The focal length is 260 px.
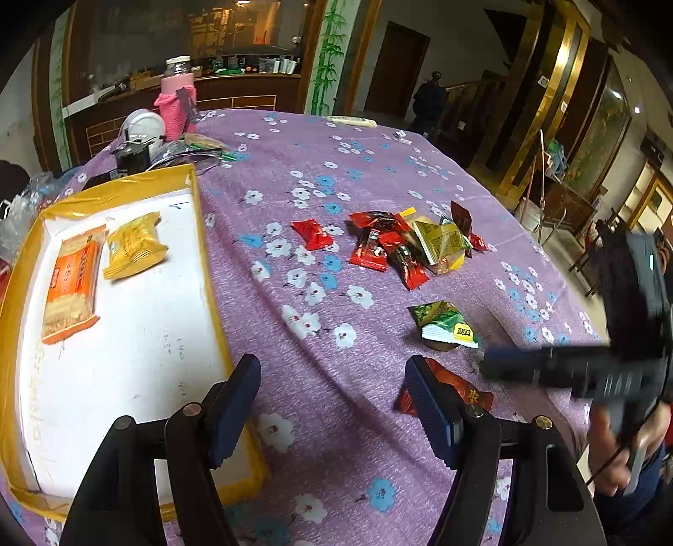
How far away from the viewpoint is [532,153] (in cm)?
144.1

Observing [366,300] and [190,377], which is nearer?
[190,377]

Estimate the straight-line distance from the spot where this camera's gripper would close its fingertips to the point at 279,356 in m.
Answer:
0.060

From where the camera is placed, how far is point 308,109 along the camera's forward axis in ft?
3.772

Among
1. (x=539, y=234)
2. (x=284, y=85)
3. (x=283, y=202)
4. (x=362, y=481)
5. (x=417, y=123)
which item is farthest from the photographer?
(x=417, y=123)

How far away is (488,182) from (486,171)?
0.335ft

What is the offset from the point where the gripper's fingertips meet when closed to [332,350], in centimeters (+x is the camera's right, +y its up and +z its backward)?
(0.0, -0.9, -5.4)

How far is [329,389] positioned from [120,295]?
0.192 m

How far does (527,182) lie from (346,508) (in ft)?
8.293

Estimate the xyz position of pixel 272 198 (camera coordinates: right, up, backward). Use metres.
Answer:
(-0.073, 0.112, -0.296)

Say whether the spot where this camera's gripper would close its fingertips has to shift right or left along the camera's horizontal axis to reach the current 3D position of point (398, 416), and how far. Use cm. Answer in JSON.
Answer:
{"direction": "right", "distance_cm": 4.7}

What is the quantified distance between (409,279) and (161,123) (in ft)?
1.626

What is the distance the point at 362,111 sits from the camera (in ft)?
12.325

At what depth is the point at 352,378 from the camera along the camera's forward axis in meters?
0.174

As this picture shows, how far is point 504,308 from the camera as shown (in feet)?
0.858

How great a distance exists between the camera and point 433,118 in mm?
2488

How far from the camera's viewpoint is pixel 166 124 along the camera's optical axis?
0.346 meters

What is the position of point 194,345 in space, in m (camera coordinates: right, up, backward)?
(-0.099, -0.040, -0.164)

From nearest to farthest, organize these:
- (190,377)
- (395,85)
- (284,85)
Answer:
(190,377) → (284,85) → (395,85)

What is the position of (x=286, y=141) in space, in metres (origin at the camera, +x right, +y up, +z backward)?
(-0.088, 0.281, -0.428)

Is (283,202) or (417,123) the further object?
(417,123)

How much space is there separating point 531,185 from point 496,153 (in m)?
0.414

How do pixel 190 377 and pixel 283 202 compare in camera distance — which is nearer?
pixel 190 377

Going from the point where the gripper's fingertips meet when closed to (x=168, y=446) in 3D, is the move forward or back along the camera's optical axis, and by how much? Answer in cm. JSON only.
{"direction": "back", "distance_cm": 7.8}

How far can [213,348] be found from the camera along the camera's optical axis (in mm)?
167

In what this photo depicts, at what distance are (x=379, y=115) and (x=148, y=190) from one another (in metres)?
4.677

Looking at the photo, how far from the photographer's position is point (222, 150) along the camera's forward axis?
335 millimetres
